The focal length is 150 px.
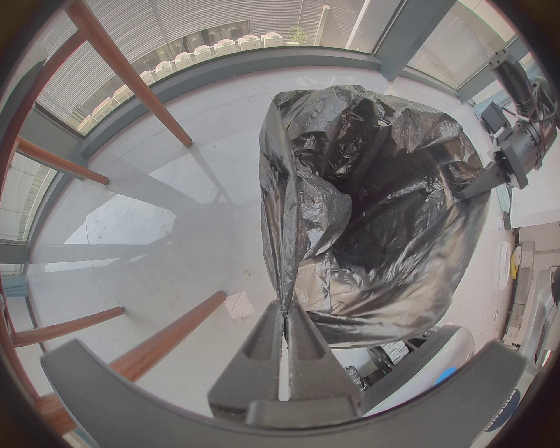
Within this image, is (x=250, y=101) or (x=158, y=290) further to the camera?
(x=250, y=101)

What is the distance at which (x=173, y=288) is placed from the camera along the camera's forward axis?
32.3cm

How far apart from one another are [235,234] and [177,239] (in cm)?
15.5

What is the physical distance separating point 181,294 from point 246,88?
0.656 m

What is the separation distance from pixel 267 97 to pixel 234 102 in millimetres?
107

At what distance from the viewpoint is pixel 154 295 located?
1.033ft

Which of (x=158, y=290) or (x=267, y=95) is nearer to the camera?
(x=158, y=290)

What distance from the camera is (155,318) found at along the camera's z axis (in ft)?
1.007

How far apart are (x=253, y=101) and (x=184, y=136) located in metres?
0.241

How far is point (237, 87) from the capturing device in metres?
0.395

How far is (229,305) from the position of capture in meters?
0.332

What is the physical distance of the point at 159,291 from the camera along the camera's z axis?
31.8cm

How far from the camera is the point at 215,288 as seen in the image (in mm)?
333

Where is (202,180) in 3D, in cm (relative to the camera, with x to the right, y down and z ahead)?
(-20.0, -11.2, 35.7)

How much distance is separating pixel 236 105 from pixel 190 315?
547 mm

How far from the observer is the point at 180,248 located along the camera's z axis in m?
0.336

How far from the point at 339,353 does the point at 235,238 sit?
1.444 feet

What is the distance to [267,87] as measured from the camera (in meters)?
0.404

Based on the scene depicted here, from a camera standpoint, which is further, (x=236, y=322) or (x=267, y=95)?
(x=267, y=95)

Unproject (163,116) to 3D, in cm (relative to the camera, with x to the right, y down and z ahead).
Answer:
(-24.7, -22.8, 22.8)

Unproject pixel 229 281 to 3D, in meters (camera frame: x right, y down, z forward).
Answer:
(-0.120, 0.137, 0.338)
